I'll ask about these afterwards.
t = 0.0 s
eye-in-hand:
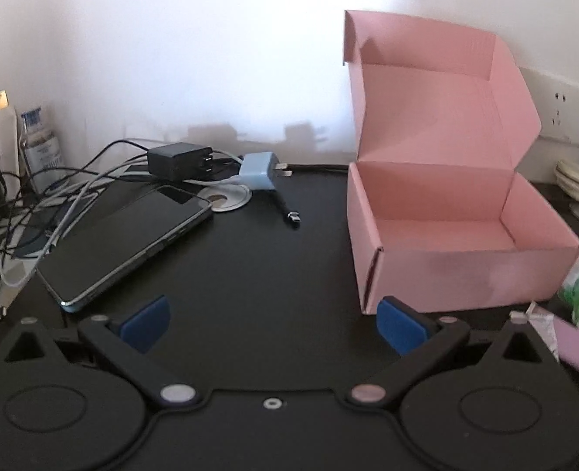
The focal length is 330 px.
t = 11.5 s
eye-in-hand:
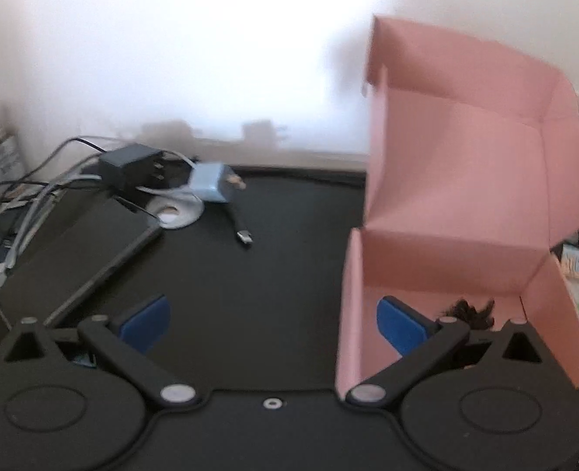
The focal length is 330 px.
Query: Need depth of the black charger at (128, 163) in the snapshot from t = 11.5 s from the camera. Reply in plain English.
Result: The depth of the black charger at (128, 163) in the snapshot from t = 11.5 s is 296 mm.
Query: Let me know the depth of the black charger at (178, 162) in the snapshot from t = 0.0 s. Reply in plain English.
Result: From where the picture was taken, the black charger at (178, 162) in the snapshot from t = 0.0 s is about 333 mm away.
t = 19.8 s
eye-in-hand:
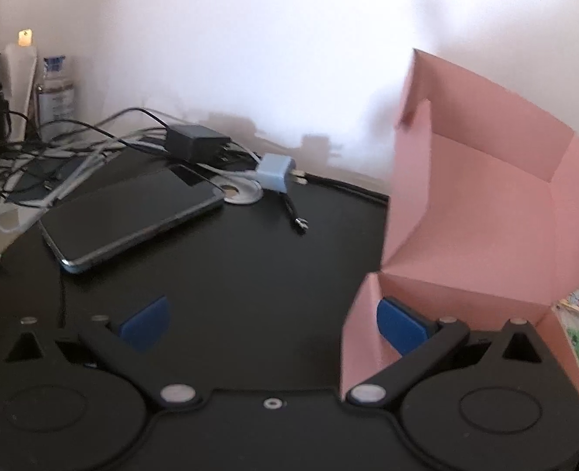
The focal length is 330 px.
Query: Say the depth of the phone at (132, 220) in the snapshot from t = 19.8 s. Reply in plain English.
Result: The phone at (132, 220) in the snapshot from t = 19.8 s has a depth from the camera of 243 mm.
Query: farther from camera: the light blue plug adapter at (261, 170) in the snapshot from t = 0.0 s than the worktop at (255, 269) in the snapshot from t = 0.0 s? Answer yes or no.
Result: Yes.
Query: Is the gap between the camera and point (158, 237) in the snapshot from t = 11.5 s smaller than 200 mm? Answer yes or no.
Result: No.
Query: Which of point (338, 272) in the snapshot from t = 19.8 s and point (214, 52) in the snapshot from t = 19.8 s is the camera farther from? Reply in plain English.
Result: Looking at point (338, 272) in the snapshot from t = 19.8 s and point (214, 52) in the snapshot from t = 19.8 s, the one further back is point (214, 52) in the snapshot from t = 19.8 s.
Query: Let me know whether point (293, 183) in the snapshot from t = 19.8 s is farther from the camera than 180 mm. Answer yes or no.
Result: Yes.
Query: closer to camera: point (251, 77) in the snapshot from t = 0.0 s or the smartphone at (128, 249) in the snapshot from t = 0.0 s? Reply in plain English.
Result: Comparing point (251, 77) in the snapshot from t = 0.0 s with the smartphone at (128, 249) in the snapshot from t = 0.0 s, the nearer to the camera is the smartphone at (128, 249) in the snapshot from t = 0.0 s.
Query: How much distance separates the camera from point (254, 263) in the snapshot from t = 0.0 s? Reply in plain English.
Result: The depth of point (254, 263) in the snapshot from t = 0.0 s is 256 mm.
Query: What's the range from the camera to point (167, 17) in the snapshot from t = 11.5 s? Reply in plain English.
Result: From where the picture was taken, point (167, 17) in the snapshot from t = 11.5 s is about 275 mm away.
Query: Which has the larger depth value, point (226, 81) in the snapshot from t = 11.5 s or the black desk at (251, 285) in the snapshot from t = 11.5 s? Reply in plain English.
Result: Out of point (226, 81) in the snapshot from t = 11.5 s and the black desk at (251, 285) in the snapshot from t = 11.5 s, the one further from the camera is point (226, 81) in the snapshot from t = 11.5 s.
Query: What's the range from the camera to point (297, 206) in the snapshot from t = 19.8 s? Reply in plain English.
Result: As far as I can tell, point (297, 206) in the snapshot from t = 19.8 s is 346 mm from the camera.
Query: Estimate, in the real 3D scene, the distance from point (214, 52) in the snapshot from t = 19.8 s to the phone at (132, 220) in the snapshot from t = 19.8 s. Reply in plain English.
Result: From point (214, 52) in the snapshot from t = 19.8 s to the phone at (132, 220) in the snapshot from t = 19.8 s it is 255 mm.
